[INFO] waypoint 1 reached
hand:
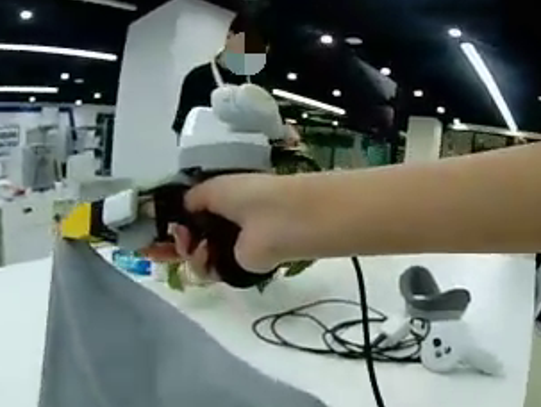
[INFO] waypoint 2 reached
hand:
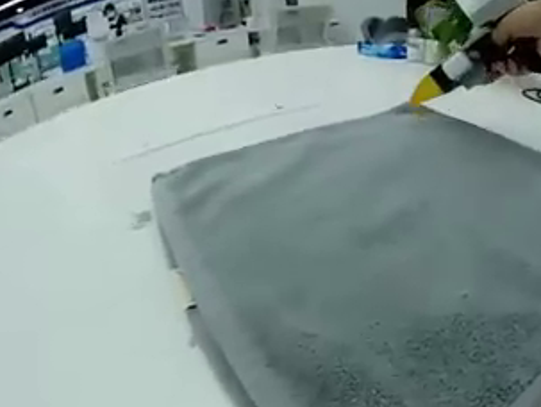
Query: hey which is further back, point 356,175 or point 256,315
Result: Point 356,175.
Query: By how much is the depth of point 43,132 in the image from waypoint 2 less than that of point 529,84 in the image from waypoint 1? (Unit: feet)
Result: 12.5 feet.
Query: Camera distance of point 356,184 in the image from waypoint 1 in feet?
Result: 0.7 feet.
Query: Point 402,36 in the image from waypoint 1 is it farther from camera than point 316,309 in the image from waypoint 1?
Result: Yes.
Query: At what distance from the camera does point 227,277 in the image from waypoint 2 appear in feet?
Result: 0.8 feet.
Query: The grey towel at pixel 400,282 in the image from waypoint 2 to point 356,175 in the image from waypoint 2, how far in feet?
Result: 0.5 feet.
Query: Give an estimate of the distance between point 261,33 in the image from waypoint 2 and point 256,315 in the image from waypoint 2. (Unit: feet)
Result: 9.3 feet.
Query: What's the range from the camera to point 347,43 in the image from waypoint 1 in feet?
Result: 14.9 feet.
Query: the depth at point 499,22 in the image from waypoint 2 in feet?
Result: 1.0 feet.
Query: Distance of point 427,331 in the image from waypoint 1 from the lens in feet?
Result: 2.0 feet.
